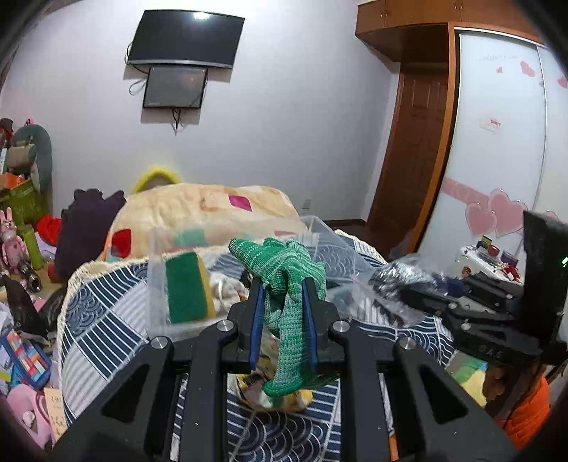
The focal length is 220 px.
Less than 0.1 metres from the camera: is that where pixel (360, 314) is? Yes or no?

no

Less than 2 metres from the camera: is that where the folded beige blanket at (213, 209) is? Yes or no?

yes

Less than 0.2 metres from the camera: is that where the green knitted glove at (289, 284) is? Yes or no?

yes

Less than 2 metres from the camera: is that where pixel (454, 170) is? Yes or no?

yes

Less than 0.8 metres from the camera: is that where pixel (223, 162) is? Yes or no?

no

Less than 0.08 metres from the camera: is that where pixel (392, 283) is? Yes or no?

no

